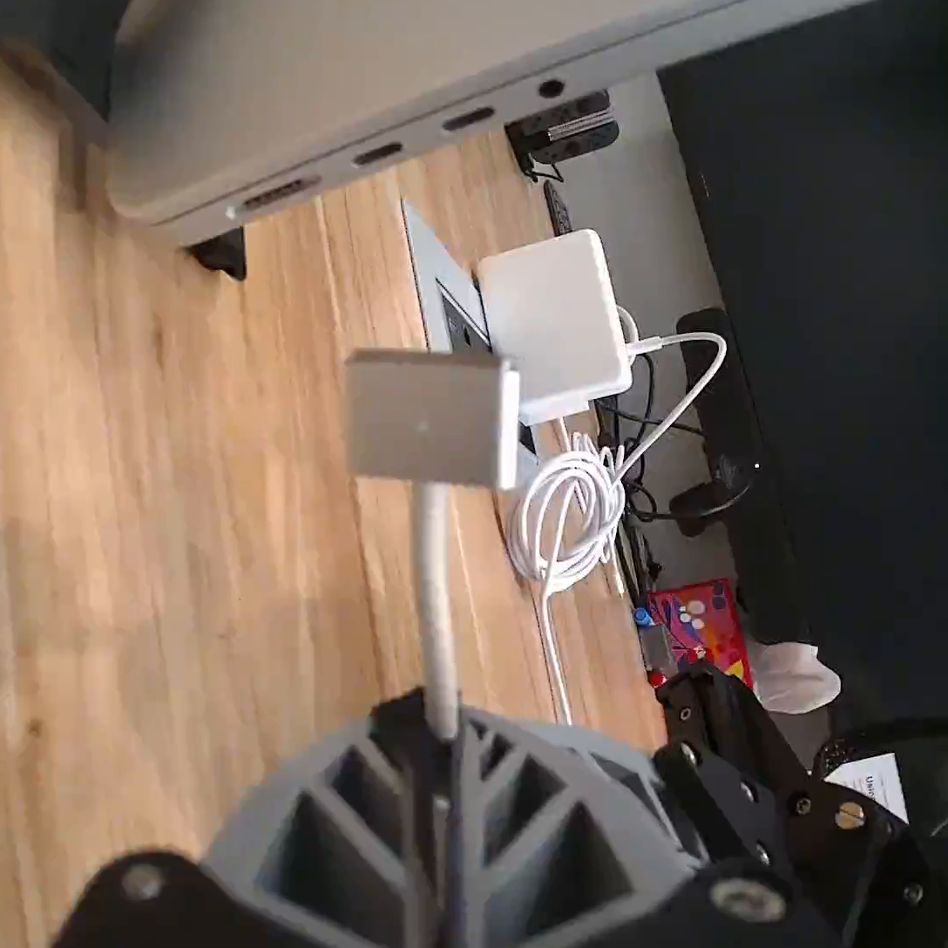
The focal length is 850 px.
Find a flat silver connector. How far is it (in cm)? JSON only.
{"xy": [434, 432], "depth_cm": 10.1}
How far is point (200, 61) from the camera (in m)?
0.137
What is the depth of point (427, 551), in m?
0.110
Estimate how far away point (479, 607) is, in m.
0.346
